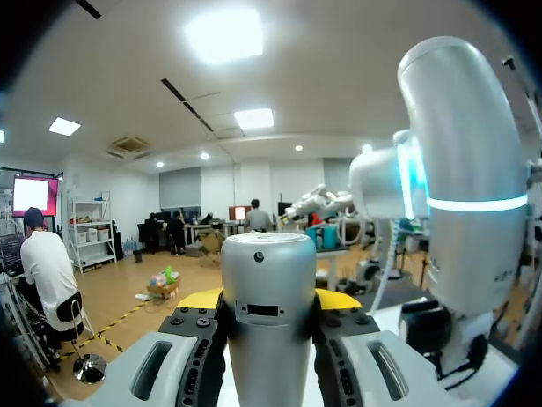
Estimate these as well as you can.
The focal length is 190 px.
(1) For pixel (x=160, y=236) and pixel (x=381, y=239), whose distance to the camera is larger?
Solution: pixel (x=160, y=236)
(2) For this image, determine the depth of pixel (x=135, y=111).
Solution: around 195 cm
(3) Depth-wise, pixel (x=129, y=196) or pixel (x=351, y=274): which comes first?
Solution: pixel (x=351, y=274)
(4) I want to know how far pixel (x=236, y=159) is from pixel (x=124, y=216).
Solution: around 351 cm
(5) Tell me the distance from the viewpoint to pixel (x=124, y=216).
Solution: around 388 cm
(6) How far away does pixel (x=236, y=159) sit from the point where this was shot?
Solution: around 491 cm
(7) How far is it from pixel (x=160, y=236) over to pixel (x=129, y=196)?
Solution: around 149 cm
